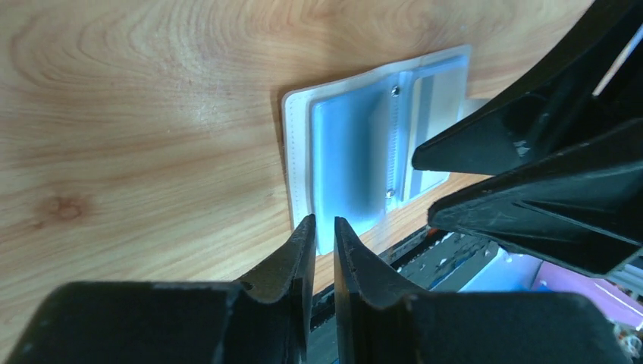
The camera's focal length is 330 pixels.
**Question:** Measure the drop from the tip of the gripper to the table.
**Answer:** 3.4 centimeters.

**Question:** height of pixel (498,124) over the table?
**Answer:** 6.1 centimeters.

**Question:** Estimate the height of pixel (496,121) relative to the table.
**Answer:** 6.1 centimeters.

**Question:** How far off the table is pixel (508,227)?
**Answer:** 8.9 centimeters.

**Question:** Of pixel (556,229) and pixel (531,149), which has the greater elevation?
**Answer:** Pixel (556,229).

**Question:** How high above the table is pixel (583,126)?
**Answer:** 9.0 centimeters.

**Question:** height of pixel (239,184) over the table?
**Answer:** 0.0 centimeters.

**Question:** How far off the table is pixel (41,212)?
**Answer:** 0.0 centimeters.

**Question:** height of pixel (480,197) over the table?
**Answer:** 8.0 centimeters.

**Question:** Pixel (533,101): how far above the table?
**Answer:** 7.2 centimeters.

